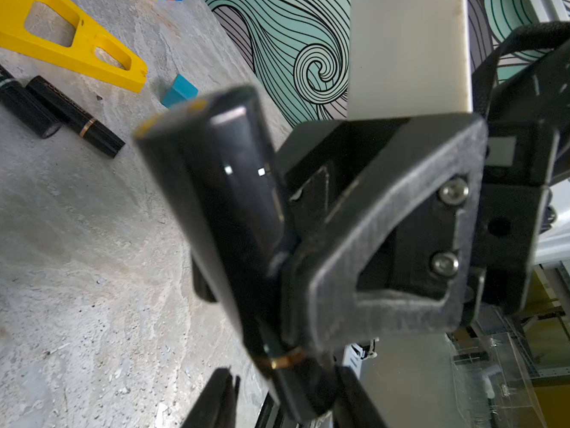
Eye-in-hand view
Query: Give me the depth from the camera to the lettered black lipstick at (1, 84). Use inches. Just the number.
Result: 8.5
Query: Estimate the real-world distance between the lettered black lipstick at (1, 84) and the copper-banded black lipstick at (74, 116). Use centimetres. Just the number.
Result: 4.7
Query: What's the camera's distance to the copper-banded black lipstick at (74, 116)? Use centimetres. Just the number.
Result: 24.8
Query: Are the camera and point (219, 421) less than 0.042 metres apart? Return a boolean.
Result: false
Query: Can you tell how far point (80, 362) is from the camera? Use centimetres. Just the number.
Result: 19.9
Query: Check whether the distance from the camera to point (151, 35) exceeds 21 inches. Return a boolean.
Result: false
